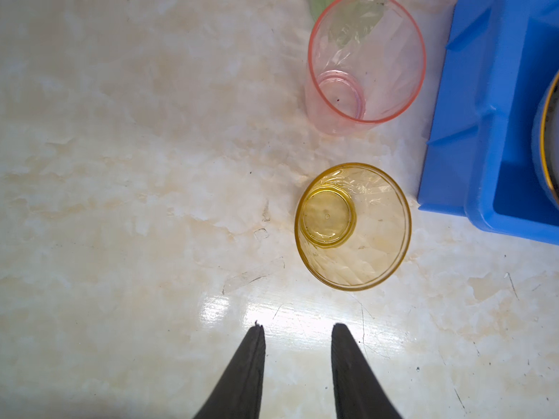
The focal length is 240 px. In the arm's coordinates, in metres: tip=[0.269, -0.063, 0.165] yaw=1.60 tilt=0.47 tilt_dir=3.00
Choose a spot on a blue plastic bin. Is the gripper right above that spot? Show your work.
Blue plastic bin: at (512, 39)
Where the gripper would land: (280, 256)
Offset right in the image: about 0.158 m
Offset up in the image: about 0.157 m
Image right, in the arm's axes = (cos(yaw), sin(yaw)) = (cos(1.60), sin(1.60)) = (-0.029, 1.000)
Image up, in the arm's axes = (-sin(yaw), cos(yaw)) = (-1.000, -0.029)
Move = offset right * image right + offset up * image up = 0.158 * (-0.029, 1.000) + 0.157 * (-1.000, -0.029) = (-0.162, 0.153) m
Goal = tip + move = (0.269, -0.063) + (-0.162, 0.153) = (0.107, 0.090) m
Length of the move = sqrt((-0.162)^2 + 0.153^2) = 0.223 m
Lined up (within 0.02 m)? 0.223 >= 0.02, so no
